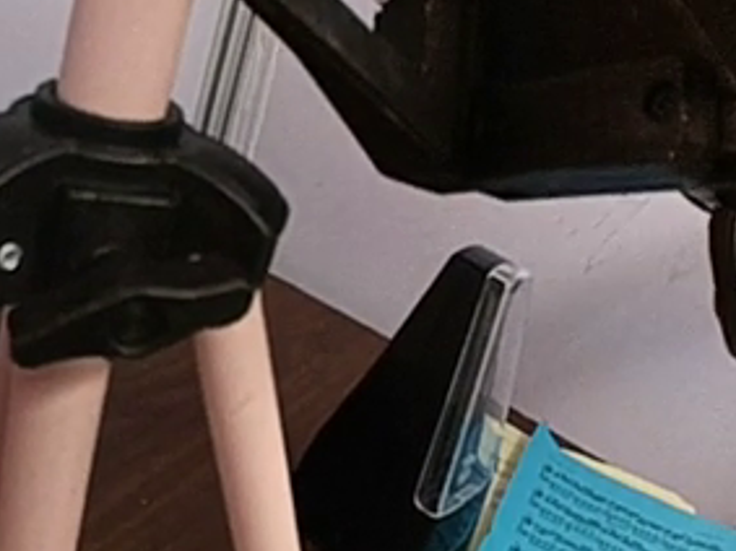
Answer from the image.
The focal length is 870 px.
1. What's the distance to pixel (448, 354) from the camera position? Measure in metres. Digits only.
0.466
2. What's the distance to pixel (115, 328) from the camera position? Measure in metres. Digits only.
0.138
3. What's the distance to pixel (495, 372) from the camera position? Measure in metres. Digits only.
0.480
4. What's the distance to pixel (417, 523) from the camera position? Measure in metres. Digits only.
0.477
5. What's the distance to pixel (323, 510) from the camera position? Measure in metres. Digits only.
0.509
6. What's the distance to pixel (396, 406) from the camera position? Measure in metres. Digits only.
0.481
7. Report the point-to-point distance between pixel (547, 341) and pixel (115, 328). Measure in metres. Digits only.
0.693
